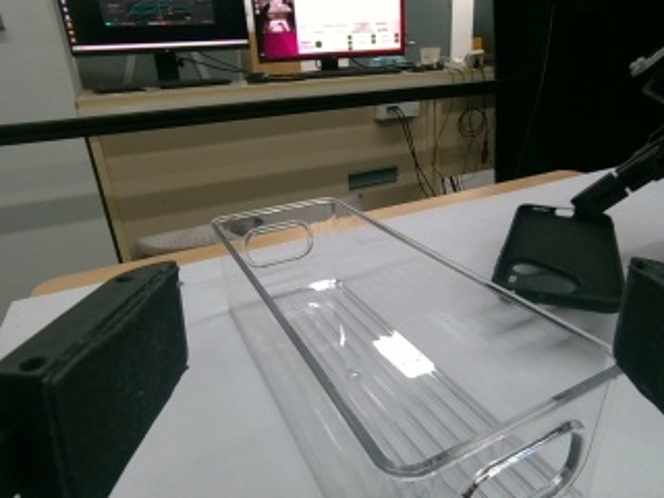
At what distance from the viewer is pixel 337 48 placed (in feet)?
5.95

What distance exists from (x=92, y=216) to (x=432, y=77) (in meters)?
1.22

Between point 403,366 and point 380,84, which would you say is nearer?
point 403,366

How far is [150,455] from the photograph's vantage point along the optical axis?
22.7 centimetres

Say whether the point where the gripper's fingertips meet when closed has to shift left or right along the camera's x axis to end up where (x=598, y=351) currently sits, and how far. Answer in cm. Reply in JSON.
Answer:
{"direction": "right", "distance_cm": 8.1}

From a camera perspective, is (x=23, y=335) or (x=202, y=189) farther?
(x=202, y=189)

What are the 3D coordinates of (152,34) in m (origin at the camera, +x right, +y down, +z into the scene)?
(-0.621, -0.746, 1.580)

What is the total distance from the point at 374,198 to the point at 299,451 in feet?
5.13

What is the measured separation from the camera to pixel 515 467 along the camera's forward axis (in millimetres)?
147

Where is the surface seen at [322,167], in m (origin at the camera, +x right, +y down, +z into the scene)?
(-0.031, -0.291, 1.601)

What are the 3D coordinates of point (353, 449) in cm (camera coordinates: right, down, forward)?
(0.7, 6.5, 14.5)

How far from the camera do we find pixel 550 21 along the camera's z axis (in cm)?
134.0

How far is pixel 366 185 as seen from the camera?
1.70 meters

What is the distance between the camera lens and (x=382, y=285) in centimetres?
31.0

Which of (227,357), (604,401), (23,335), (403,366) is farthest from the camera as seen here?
(23,335)

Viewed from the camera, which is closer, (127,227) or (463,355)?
(463,355)

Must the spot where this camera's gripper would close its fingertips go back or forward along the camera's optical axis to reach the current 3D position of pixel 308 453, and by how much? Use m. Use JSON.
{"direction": "forward", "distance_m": 0.092}

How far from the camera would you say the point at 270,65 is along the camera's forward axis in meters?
1.86

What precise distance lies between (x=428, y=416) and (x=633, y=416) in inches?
4.15

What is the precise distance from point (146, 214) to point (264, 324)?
1297mm

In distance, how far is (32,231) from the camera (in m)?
1.27

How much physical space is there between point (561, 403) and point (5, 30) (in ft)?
4.67

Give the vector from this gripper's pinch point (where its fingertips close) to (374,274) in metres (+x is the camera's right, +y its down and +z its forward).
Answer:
(0.016, 0.011, 0.204)

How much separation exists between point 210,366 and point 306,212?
133 millimetres

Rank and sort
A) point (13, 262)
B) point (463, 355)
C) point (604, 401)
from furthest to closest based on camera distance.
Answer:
point (13, 262), point (463, 355), point (604, 401)

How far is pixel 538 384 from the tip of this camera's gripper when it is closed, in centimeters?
11.9

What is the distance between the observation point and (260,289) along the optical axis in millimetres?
215
